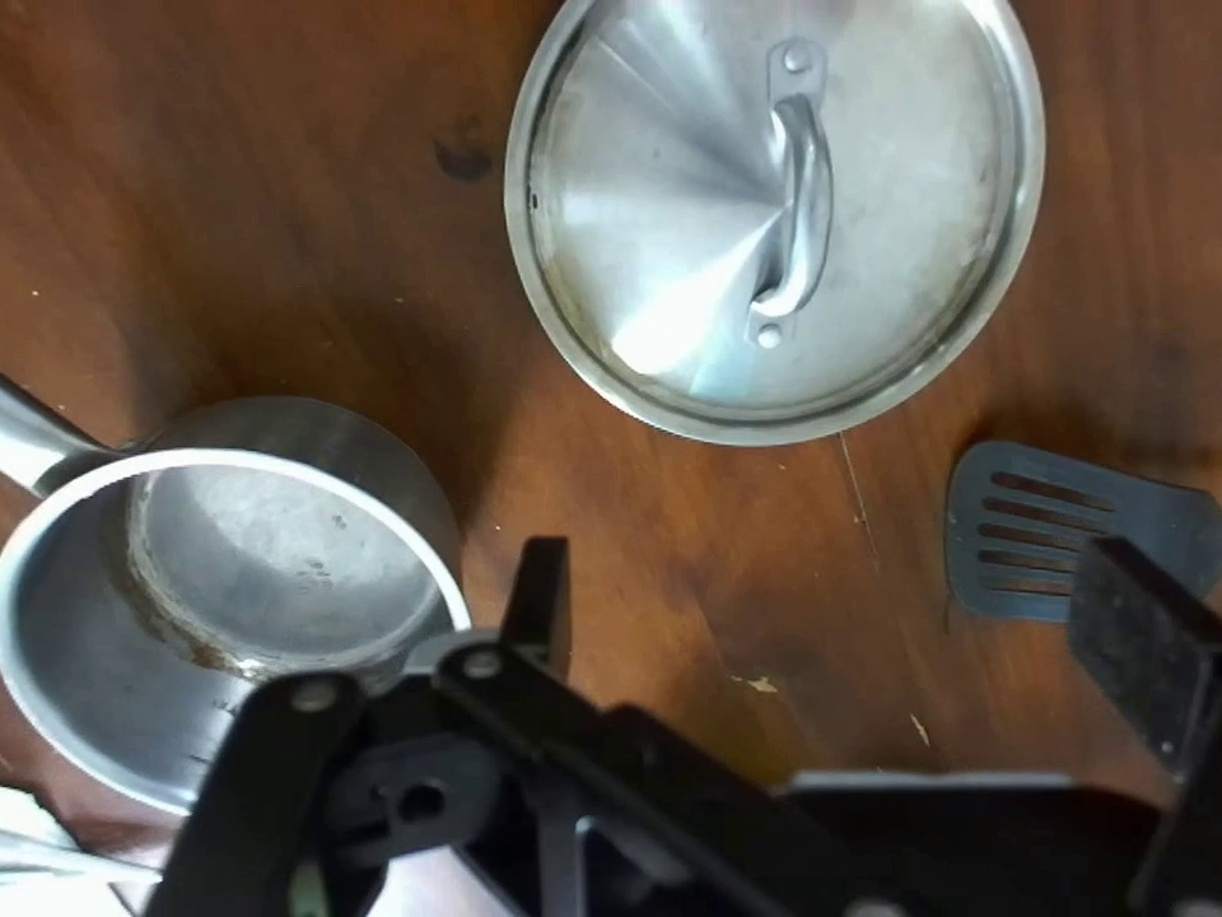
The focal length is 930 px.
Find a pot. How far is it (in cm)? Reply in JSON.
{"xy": [376, 446], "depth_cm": 34.2}
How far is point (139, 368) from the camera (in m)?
0.353
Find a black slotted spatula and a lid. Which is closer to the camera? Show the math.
Black slotted spatula: at (1011, 521), depth: about 41.0 cm
Lid: at (654, 191), depth: about 33.9 cm
Comparison: 33.9 < 41.0
Closer: lid
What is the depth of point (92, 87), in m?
0.309
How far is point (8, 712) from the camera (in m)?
0.415
